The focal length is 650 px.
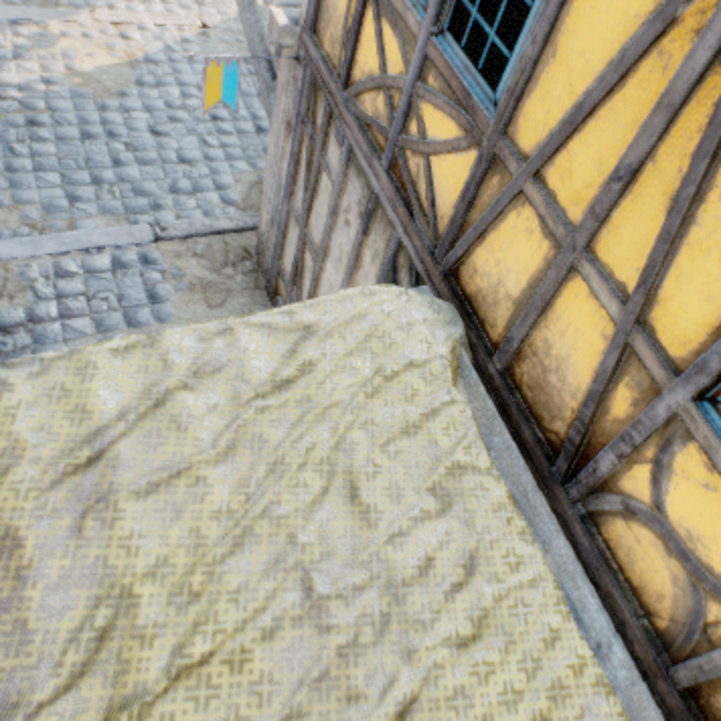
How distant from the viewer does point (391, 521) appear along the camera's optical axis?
8.92 feet

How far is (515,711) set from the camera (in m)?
2.42

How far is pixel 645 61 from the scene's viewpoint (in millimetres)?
2013

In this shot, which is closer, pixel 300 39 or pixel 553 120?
pixel 553 120

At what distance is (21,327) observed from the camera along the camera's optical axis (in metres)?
6.42

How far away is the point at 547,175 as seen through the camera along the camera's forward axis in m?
2.62

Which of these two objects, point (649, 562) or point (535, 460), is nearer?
point (649, 562)

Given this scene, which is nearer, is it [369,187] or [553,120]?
[553,120]

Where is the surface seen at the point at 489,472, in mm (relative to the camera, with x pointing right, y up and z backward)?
(589, -484, -2902)

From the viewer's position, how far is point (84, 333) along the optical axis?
6.50 m

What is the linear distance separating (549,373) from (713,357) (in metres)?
0.96

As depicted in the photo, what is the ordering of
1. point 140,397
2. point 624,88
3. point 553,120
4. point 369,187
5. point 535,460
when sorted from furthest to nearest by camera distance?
point 369,187, point 535,460, point 140,397, point 553,120, point 624,88

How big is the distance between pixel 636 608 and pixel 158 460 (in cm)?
202

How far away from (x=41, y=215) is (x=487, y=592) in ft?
20.7

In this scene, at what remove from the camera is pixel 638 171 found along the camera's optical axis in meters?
2.16

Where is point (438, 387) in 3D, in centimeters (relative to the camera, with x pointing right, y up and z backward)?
(39, -12, -309)

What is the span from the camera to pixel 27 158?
24.6 feet

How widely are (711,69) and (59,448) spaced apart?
2623 mm

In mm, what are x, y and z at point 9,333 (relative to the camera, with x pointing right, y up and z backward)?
(-3032, 307, -6371)

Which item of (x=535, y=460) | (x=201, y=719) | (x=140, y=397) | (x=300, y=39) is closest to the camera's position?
(x=201, y=719)

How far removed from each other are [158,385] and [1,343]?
13.6ft

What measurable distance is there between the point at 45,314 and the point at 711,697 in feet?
20.0

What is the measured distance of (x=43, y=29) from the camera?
8763 mm
